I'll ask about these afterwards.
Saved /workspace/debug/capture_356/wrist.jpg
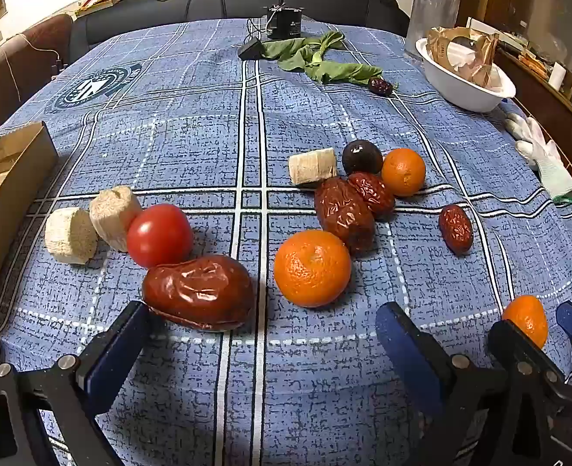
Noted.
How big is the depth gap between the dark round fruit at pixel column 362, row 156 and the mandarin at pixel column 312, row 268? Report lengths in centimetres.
About 5.2 cm further away.
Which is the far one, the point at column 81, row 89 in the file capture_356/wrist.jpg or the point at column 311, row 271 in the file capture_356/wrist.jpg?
It's the point at column 81, row 89 in the file capture_356/wrist.jpg.
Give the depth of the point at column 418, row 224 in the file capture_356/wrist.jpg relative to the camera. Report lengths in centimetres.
Roughly 14.9 cm from the viewpoint.
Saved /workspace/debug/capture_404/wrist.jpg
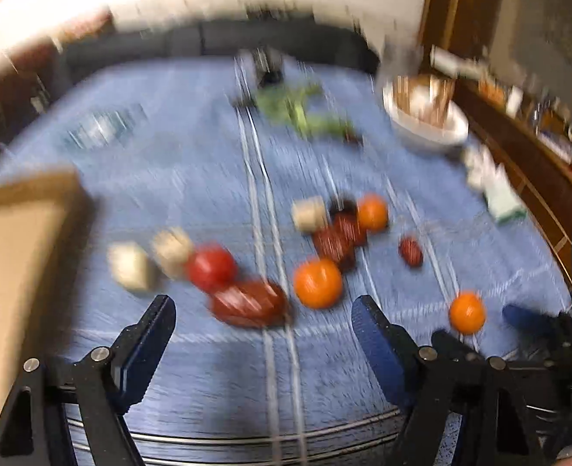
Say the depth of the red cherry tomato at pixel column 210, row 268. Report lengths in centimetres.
Roughly 16.5 cm from the viewpoint.
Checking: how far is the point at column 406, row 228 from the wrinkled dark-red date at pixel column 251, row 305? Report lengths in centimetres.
My estimate is 17.3 cm.
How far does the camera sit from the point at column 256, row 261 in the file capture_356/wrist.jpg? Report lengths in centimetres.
The camera is 12.9 cm from the point at column 256, row 261 in the file capture_356/wrist.jpg.
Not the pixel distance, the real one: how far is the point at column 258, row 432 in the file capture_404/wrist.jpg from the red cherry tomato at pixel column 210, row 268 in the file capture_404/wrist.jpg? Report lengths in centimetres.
roughly 10.7 cm
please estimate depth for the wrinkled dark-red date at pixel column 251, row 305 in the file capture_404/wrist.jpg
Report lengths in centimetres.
Maybe 15.2 cm.
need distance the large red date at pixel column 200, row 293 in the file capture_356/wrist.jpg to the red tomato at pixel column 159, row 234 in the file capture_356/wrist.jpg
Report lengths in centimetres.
Estimated: 3.5 cm.
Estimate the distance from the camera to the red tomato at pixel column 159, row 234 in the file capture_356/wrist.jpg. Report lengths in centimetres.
10.6 cm, roughly.
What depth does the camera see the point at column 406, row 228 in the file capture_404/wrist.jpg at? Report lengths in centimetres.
It's about 24.4 cm away.
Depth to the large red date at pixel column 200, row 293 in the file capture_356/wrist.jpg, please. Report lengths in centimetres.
Depth: 9.0 cm.
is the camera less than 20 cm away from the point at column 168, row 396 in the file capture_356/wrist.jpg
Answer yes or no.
yes
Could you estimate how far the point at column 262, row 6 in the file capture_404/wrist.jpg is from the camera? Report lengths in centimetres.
Approximately 104.9 cm.
